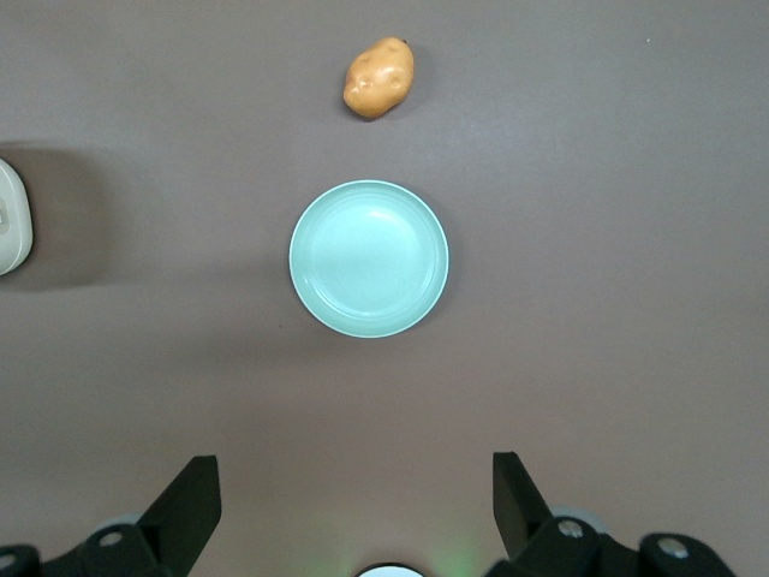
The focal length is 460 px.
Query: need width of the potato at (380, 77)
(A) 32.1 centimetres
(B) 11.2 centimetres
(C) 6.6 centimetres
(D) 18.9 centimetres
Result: (C)
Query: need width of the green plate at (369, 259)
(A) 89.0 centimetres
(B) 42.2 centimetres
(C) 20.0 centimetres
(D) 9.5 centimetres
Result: (C)
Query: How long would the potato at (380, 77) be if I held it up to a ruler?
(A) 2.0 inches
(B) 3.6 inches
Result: (B)
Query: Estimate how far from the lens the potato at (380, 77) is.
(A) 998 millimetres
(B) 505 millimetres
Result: (B)
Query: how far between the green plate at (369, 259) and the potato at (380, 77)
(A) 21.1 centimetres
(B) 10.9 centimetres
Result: (A)
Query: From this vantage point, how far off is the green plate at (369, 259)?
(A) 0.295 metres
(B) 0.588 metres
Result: (B)
